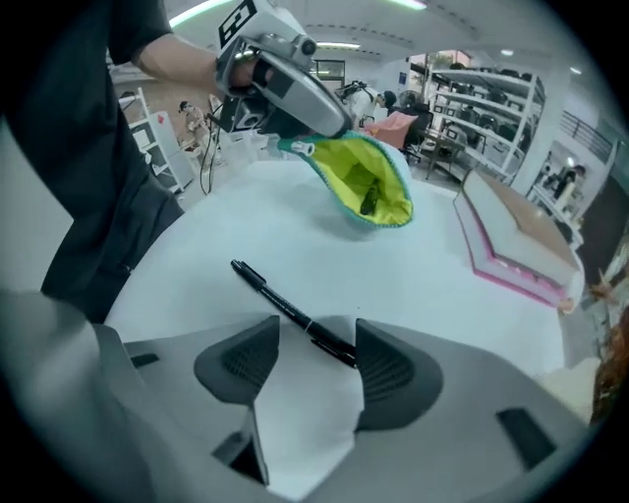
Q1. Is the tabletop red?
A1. No, it's white.

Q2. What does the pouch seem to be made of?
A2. It seems to be made of fabric.

Q3. How much more distant than the point at x=292, y=312 is pixel x=242, y=176? Reply in plain English.
A3. Pixel x=242, y=176 sits 18.8 centimetres further back.

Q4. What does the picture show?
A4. A gripper reaches toward a black pen on a white table, while a person wearing another handheld device holds open a pouch with a yellow-green lining, in a workshop-like room.

